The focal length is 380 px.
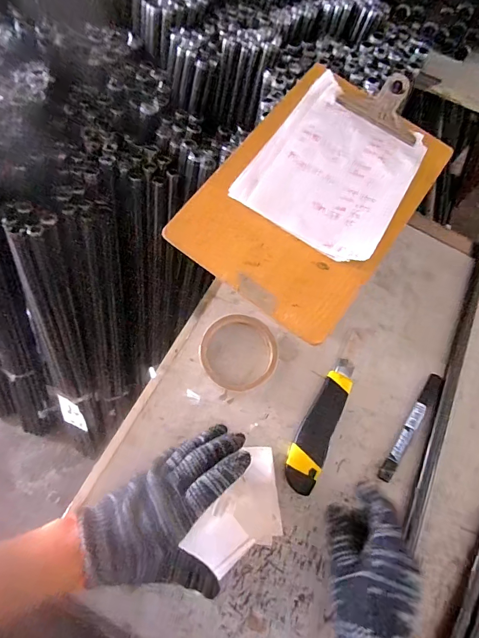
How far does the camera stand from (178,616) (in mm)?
380

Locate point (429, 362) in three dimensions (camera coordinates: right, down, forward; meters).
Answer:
(0.236, 0.054, 0.470)

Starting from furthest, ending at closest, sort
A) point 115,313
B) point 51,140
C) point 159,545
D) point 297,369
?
1. point 115,313
2. point 51,140
3. point 297,369
4. point 159,545

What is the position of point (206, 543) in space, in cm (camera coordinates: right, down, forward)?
(-3.3, 23.2, 39.0)

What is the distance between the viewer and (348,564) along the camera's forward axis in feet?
1.08

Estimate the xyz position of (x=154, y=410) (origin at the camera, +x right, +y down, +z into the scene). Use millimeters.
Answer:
(-98, 105, 433)

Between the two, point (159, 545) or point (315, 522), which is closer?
point (159, 545)

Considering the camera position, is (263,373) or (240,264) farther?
(263,373)

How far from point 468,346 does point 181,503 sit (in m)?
0.39

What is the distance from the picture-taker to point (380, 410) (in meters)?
0.45

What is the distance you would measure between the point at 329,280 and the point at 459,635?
38.4 centimetres

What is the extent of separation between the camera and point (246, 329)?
455mm

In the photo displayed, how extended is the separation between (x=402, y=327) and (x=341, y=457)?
18.0 cm

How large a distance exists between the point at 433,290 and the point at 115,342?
615 mm

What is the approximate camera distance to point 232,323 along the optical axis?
45.4 cm

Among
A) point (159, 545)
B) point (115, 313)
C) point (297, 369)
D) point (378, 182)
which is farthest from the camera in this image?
point (115, 313)

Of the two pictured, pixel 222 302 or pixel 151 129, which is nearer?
pixel 222 302

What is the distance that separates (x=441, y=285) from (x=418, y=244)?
0.06 meters

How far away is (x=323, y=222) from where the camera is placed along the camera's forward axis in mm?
384

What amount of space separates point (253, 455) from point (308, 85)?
42.2 cm

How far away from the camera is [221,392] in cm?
44.0

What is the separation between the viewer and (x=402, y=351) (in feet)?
1.55

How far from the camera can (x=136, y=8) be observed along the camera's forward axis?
607 millimetres
